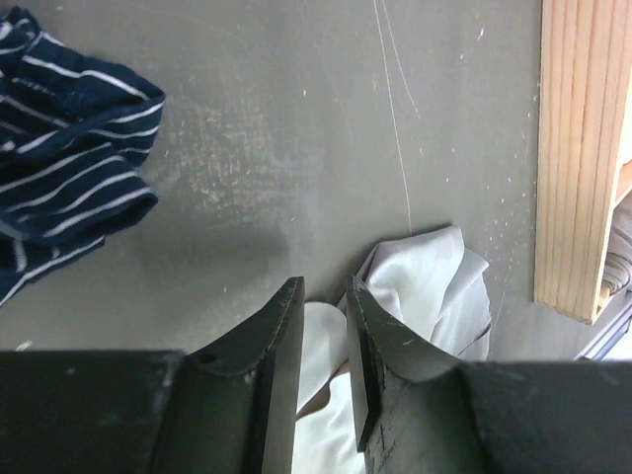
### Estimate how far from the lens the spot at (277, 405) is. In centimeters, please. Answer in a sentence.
The spot at (277, 405) has a depth from the camera of 7.6 centimetres.

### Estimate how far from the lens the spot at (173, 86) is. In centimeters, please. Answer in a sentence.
The spot at (173, 86) has a depth from the camera of 11.7 centimetres.

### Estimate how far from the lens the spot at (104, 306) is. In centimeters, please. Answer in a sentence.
The spot at (104, 306) has a depth from the camera of 12.2 centimetres.

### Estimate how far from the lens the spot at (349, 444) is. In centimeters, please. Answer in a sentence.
The spot at (349, 444) has a depth from the camera of 23.0 centimetres.

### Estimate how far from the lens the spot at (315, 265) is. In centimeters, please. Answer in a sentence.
The spot at (315, 265) has a depth from the camera of 17.4 centimetres.

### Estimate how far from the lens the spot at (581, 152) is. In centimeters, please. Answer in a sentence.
The spot at (581, 152) has a depth from the camera of 25.5 centimetres.

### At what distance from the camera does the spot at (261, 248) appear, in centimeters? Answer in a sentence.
The spot at (261, 248) has a depth from the camera of 15.3 centimetres.

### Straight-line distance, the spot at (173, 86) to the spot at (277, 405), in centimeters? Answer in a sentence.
The 3D distance between the spot at (173, 86) and the spot at (277, 405) comes to 9.6 centimetres.

